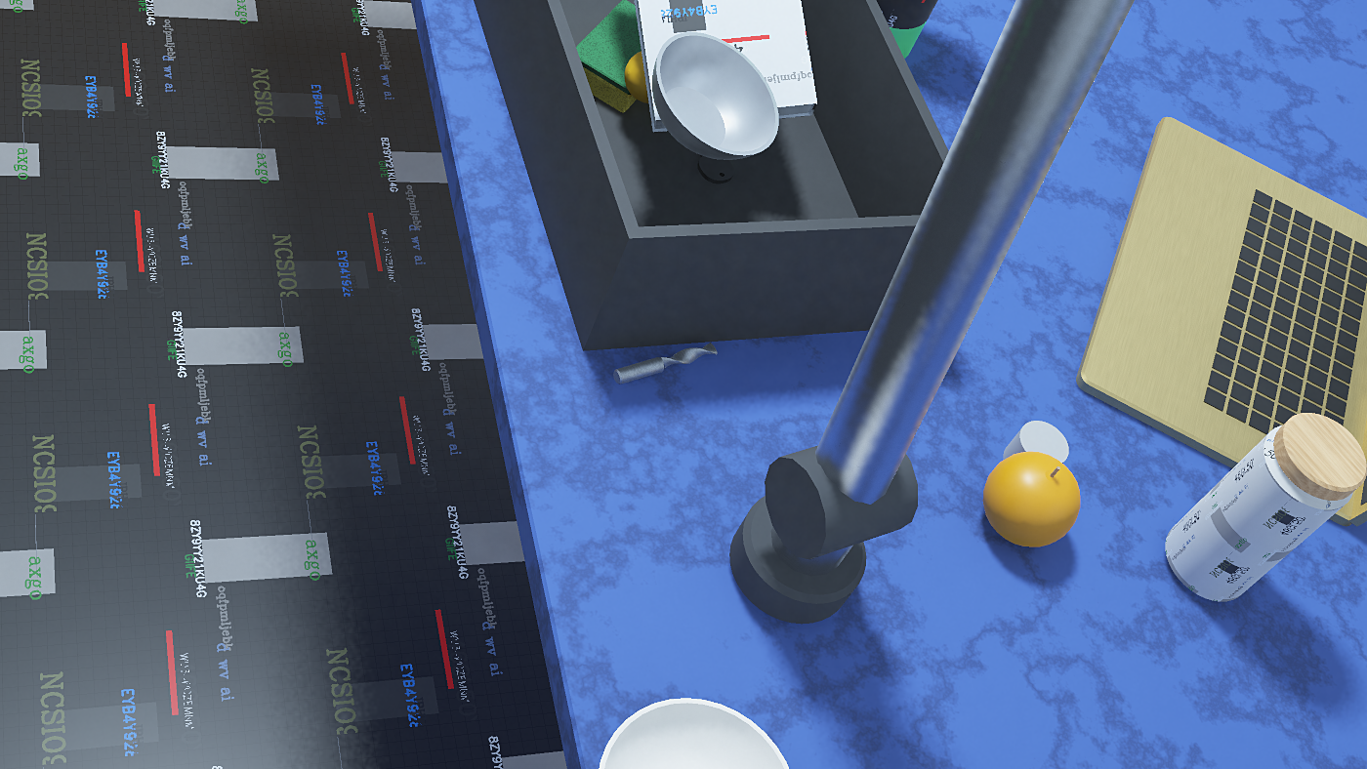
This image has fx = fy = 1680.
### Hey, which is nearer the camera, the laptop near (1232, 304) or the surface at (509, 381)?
The surface at (509, 381).

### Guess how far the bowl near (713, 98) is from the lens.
~119.0 centimeters.

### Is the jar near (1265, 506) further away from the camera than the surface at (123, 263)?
No.

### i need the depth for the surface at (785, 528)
~100.5 centimeters.

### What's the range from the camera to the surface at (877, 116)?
~124.4 centimeters.

